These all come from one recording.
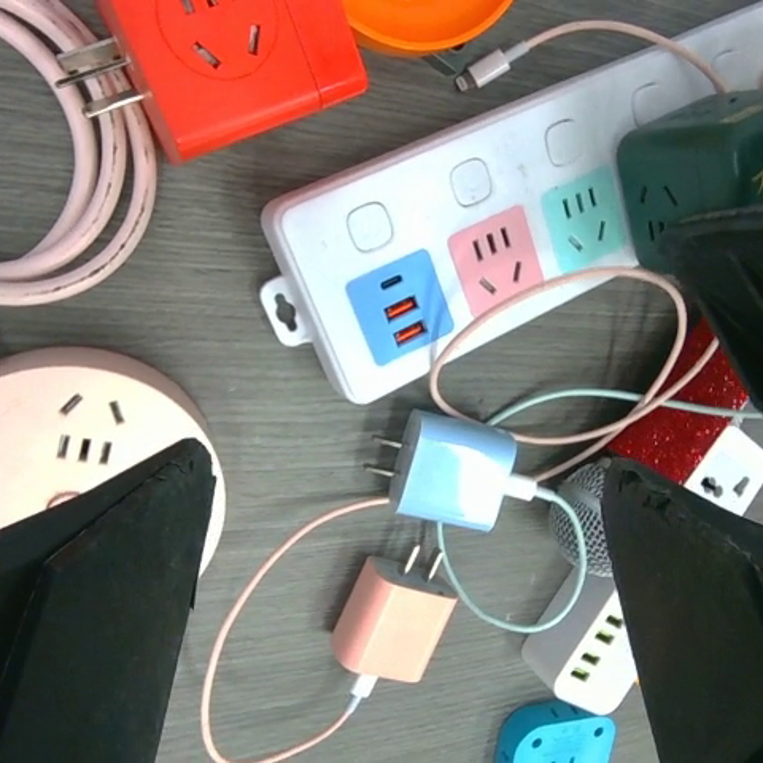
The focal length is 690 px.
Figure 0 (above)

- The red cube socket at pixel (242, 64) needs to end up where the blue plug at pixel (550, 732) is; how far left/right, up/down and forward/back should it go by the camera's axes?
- right by 11.6cm, down by 26.9cm, forward by 17.2cm
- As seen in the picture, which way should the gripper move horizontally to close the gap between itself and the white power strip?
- right
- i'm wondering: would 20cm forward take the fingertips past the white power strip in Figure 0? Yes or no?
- yes
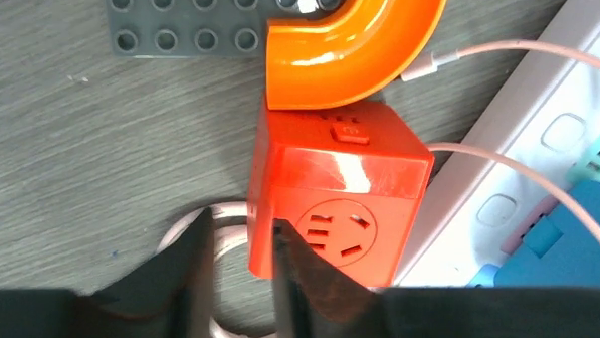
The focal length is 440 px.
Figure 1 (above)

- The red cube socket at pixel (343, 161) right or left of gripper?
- right
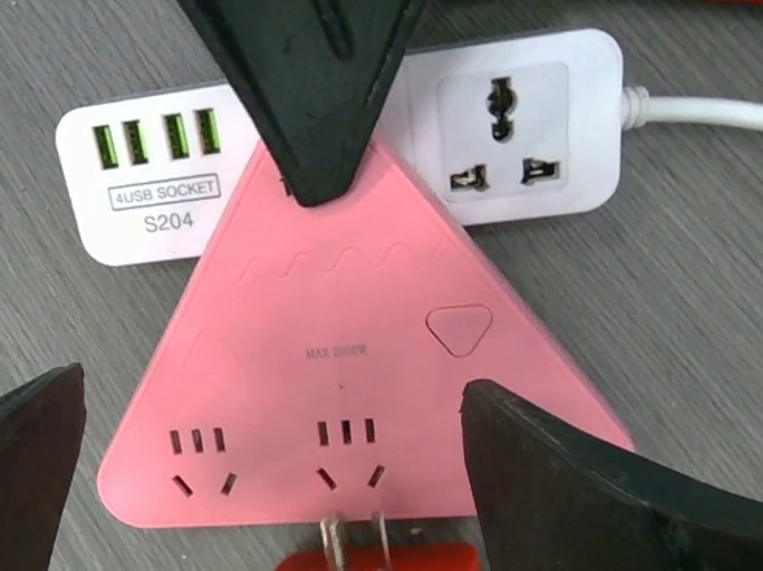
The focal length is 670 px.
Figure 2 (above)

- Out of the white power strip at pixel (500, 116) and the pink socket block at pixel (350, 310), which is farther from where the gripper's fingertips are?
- the white power strip
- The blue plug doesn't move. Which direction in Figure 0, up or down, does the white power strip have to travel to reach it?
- down
